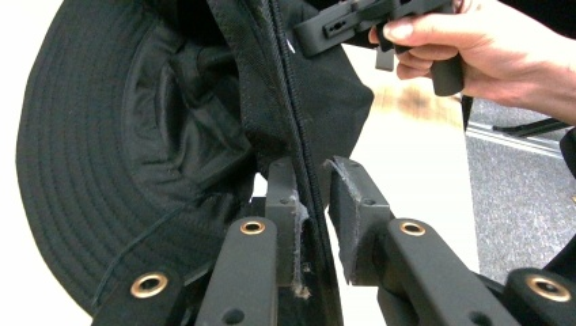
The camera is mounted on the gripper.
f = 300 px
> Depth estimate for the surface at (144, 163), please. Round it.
0.23 meters
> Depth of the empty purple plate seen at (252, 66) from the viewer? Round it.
Not in the image
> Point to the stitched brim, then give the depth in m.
(79, 144), 0.23 meters
